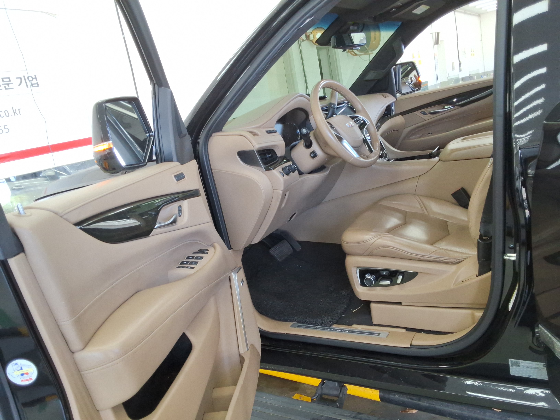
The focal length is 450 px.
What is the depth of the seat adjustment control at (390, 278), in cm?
155.0
